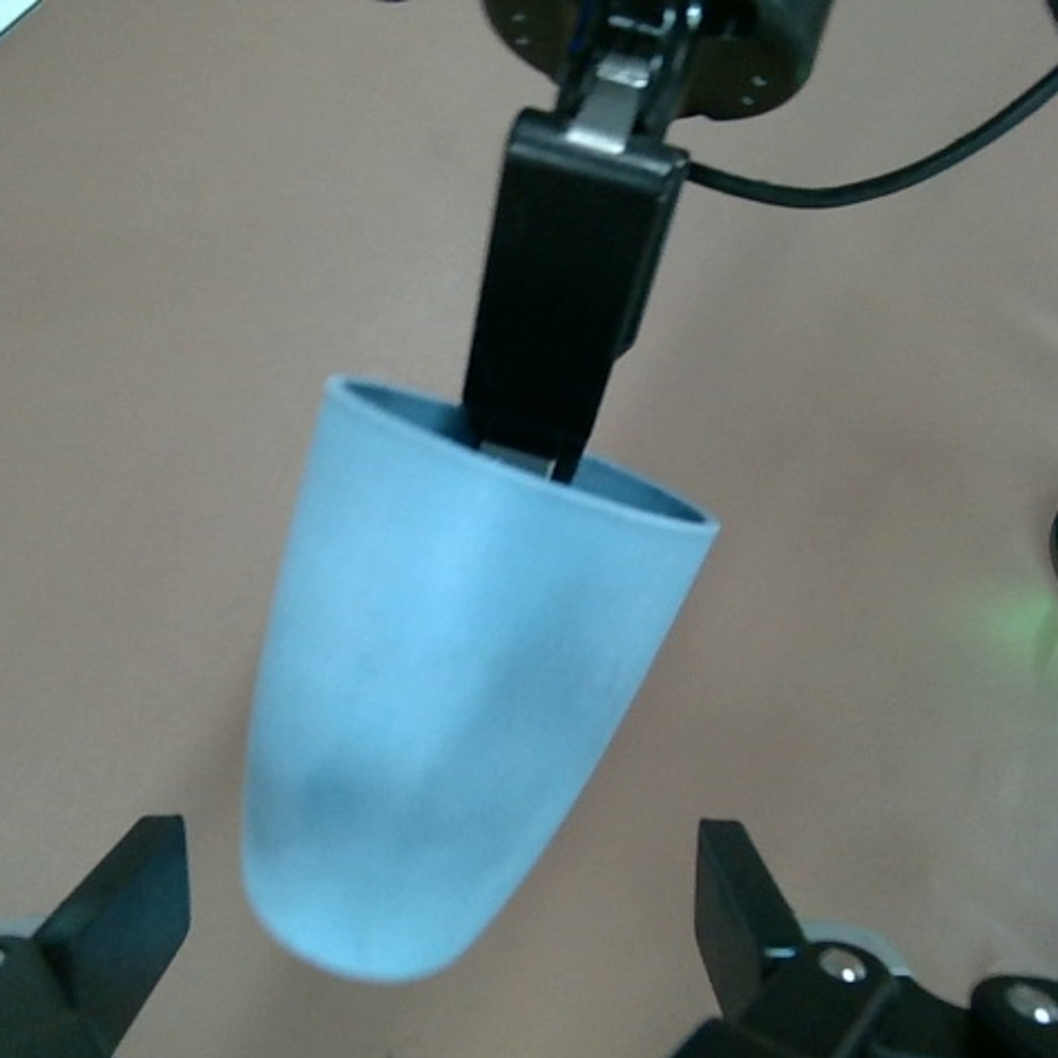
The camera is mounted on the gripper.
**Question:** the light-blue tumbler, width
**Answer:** 6.3 cm

